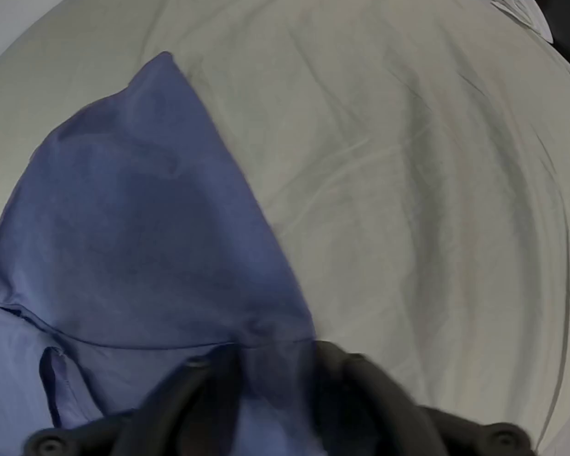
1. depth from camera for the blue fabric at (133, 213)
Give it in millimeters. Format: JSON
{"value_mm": 172}
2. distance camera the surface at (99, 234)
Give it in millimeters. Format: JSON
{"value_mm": 169}
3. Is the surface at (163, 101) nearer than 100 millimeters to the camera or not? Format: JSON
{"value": false}
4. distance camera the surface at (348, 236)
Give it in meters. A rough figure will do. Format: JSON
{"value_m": 0.12}
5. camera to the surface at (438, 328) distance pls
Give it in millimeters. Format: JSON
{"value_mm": 110}
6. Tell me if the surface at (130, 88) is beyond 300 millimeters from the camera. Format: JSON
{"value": false}
